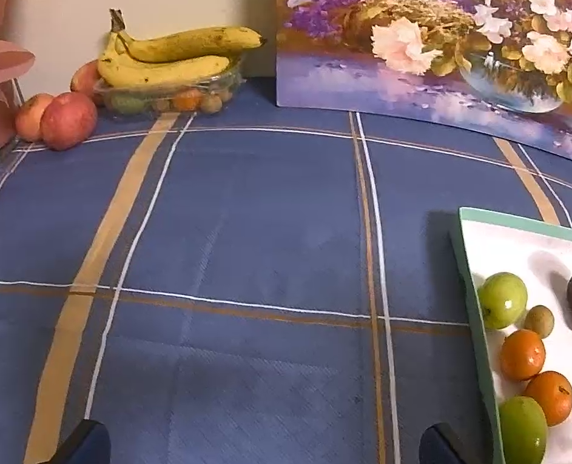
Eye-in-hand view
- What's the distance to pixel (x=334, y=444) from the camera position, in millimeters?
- Close to 192 mm.
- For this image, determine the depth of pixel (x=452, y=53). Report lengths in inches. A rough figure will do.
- I'd estimate 16 in.
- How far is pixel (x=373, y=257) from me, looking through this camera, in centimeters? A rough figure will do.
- The depth is 29 cm.
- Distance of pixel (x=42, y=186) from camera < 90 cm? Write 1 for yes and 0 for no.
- 1
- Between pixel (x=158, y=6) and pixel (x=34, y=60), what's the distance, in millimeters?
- Straight line: 197 mm.
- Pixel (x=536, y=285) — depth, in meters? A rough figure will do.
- Around 0.28 m.
